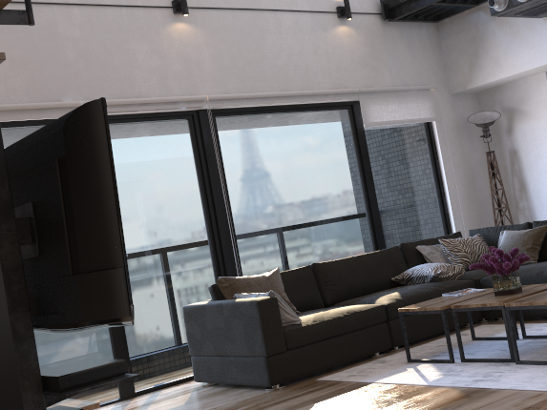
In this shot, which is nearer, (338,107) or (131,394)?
(131,394)

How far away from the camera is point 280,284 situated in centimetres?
619

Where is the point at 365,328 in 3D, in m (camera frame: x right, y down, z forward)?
(0.64, 0.85, 5.84)

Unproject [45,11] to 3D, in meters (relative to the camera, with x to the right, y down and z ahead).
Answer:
(-1.61, -1.37, 6.12)

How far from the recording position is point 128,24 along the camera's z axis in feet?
21.3

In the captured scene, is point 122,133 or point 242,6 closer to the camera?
point 122,133

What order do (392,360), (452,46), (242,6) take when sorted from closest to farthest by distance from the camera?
(392,360) → (242,6) → (452,46)

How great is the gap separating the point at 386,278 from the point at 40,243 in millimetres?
4124

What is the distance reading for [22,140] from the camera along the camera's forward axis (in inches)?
130

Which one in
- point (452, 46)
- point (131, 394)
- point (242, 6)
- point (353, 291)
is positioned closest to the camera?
point (131, 394)

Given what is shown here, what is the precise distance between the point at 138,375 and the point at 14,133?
3.25 meters

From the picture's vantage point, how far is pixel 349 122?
7732 mm

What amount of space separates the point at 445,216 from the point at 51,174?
5.78m

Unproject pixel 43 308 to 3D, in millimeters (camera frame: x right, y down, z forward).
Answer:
(-844, 381, 3213)

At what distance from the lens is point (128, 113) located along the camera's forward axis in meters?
6.43

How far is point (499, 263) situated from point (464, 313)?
4.83ft

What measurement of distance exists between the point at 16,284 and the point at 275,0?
15.5 ft

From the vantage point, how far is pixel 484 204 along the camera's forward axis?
27.9ft

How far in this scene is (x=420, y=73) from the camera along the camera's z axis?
8.23m

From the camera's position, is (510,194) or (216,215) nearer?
(216,215)

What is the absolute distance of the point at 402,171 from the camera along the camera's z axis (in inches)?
316

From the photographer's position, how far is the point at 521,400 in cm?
389

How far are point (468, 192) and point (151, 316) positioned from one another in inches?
143
